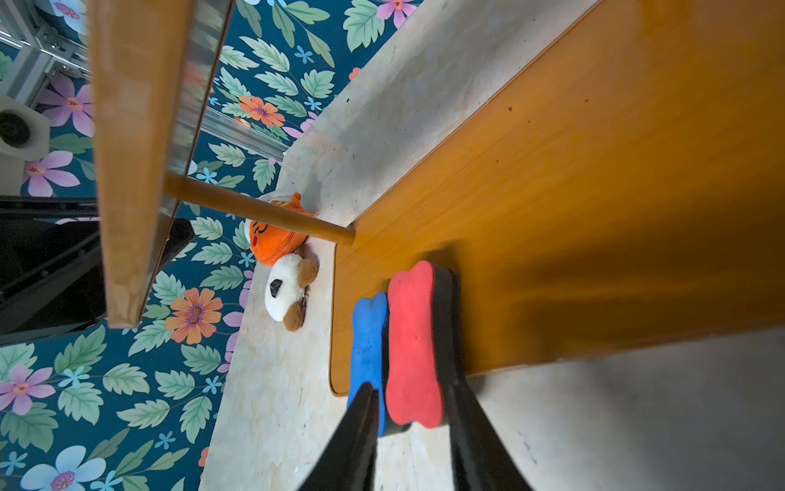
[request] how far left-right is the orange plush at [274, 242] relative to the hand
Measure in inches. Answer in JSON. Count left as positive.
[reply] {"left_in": 6.5}
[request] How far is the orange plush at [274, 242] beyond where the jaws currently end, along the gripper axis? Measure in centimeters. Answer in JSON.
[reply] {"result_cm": 24.1}
